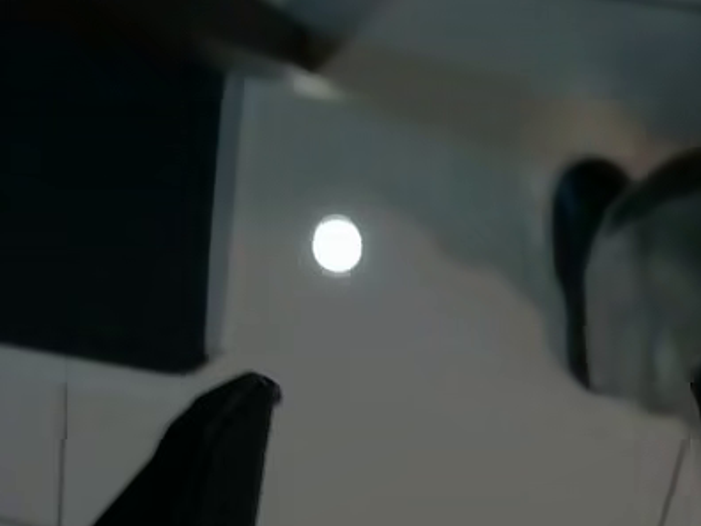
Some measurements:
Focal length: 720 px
Q: How much farther from the camera is the spot at [434, 177] than the spot at [222, 441] in centimetres?
A: 51.3
Q: Now find how far the spot at [223, 163] is from the spot at [372, 378]. I need it in centimetres.
A: 22.6
Q: What distance is the spot at [372, 378] from the camera at in centimetres?
A: 64.2
Q: 100 cm: is the spot at [223, 275] farther than that from the camera? Write 1 for yes and 0 for no.
A: 0
Q: What is the depth value of the spot at [427, 224] in centimetres?
A: 60.7
Q: Guess how far the spot at [223, 163] is from the lens. I need it in centimetres.
A: 62.1
Q: How far is the spot at [441, 32] from where the picture was taken in centimetres?
A: 57.7
Q: Determine the distance from the spot at [223, 275] to the spot at [222, 441]. I need it in centimetres.
A: 56.5
